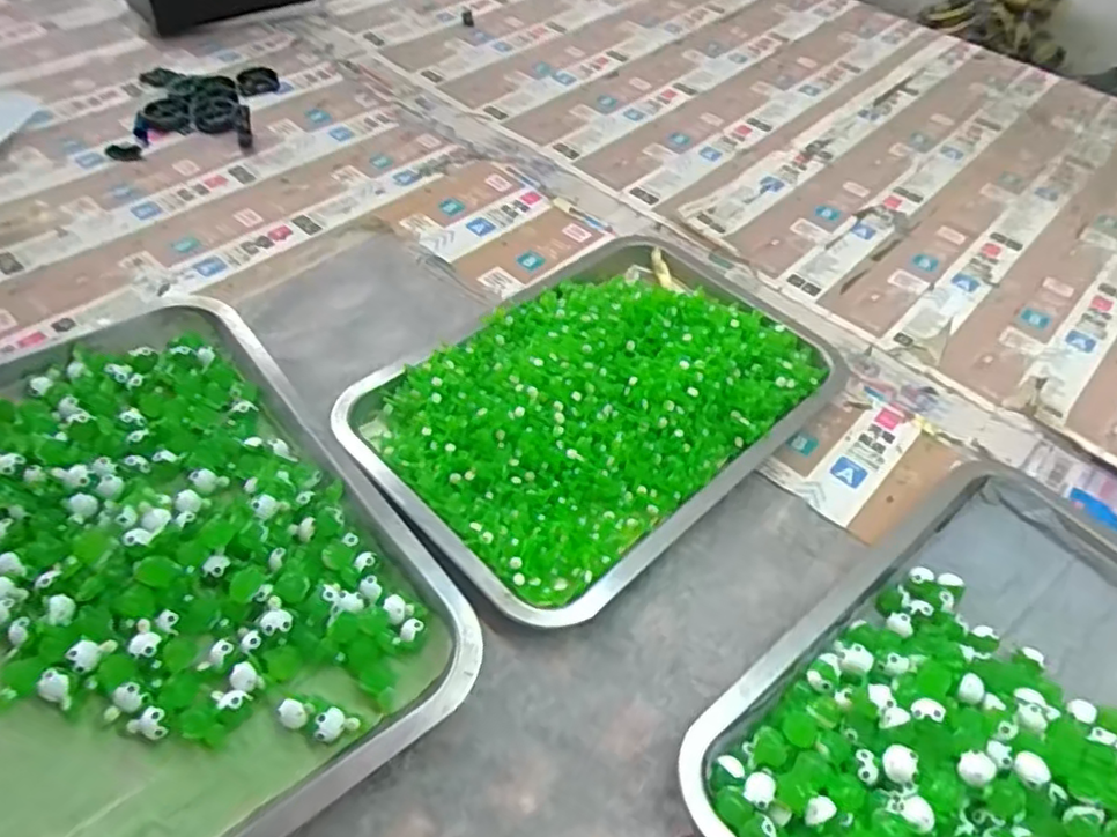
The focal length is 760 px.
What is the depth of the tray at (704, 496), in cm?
50.1
